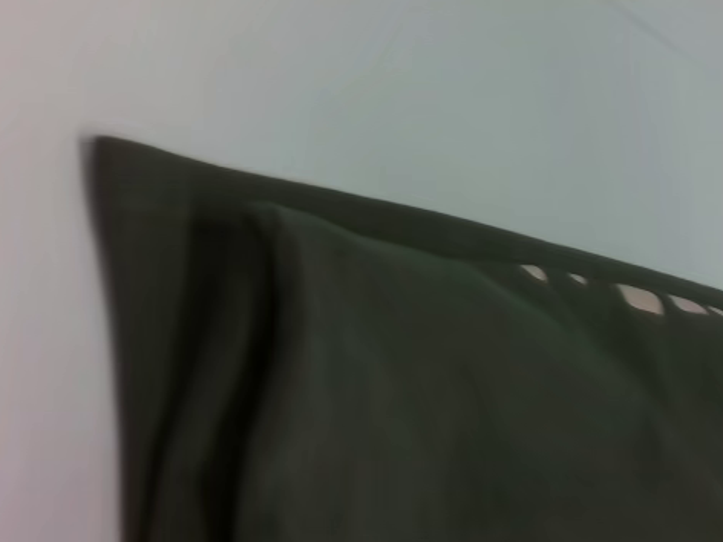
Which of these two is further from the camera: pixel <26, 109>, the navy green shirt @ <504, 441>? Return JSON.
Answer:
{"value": "navy green shirt @ <504, 441>"}
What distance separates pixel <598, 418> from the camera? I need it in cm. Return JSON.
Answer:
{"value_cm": 39.8}
